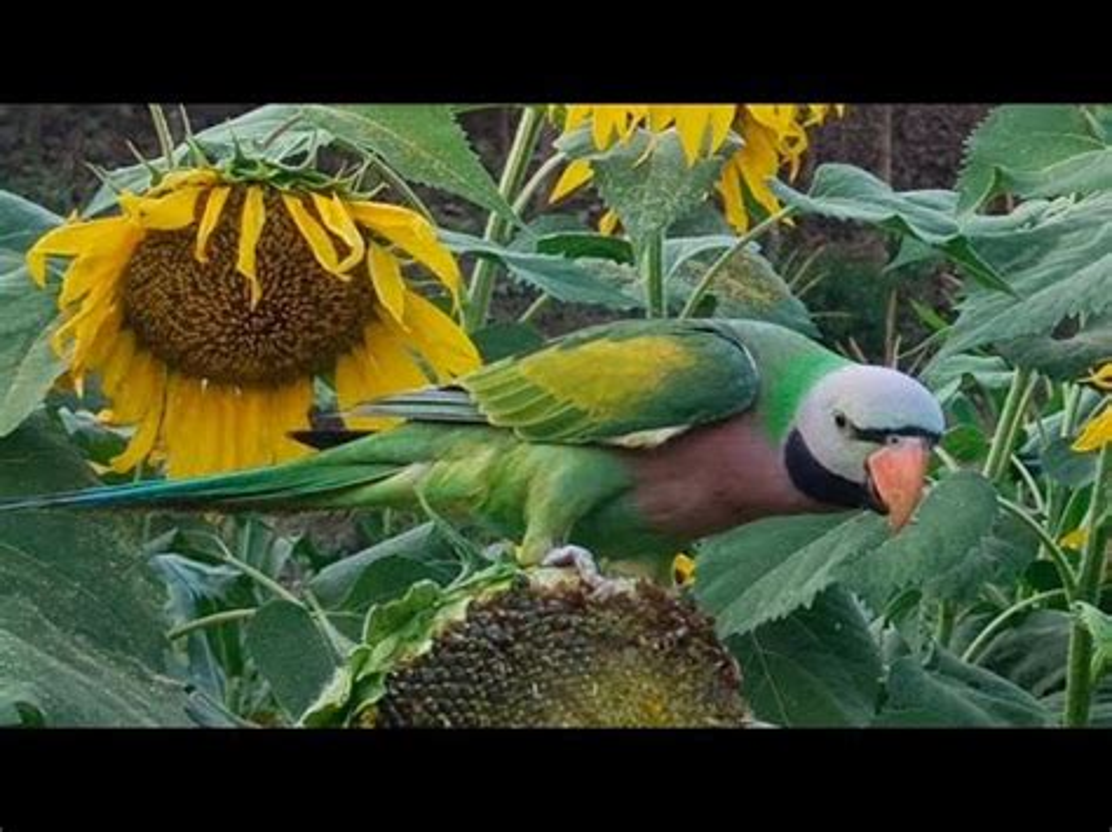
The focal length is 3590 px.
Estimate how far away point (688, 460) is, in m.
1.493
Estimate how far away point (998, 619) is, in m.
1.724
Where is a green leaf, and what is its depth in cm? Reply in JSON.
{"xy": [892, 214], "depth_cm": 159.4}
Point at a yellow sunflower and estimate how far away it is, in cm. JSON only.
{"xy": [245, 315], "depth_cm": 153.2}
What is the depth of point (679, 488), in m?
1.488
